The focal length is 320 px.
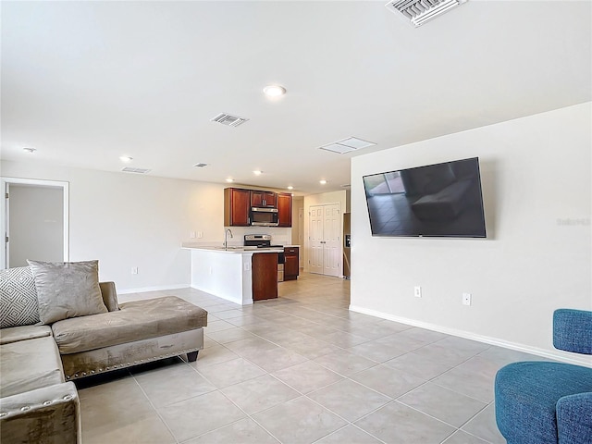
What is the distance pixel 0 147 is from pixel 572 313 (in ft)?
20.4

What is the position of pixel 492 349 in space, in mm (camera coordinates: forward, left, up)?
(3232, -1979, -1281)

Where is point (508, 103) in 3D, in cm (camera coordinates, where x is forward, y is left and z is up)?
(280, -185, 104)

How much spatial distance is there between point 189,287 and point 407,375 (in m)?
5.41

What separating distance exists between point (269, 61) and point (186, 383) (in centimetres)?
247

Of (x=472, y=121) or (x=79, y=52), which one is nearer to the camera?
(x=79, y=52)

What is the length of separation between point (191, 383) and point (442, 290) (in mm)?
2895

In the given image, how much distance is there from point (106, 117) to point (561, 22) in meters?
3.61

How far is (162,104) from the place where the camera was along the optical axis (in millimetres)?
2871

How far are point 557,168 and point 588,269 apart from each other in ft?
3.06

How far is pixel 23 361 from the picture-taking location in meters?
1.76

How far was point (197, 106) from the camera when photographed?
2916mm

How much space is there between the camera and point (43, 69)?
7.34 ft

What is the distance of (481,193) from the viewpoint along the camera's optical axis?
326cm

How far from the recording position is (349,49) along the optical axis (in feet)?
6.53

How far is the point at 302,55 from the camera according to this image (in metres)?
2.06

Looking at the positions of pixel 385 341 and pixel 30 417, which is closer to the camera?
pixel 30 417

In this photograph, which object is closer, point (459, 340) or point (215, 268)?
point (459, 340)

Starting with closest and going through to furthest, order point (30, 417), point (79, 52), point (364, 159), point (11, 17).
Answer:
point (30, 417), point (11, 17), point (79, 52), point (364, 159)

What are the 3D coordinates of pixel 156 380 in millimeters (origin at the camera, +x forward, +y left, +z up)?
(2590, 1123, -1280)

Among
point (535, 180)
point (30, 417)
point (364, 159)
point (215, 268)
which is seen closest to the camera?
point (30, 417)

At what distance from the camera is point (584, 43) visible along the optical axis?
194cm

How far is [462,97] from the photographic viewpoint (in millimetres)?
2705
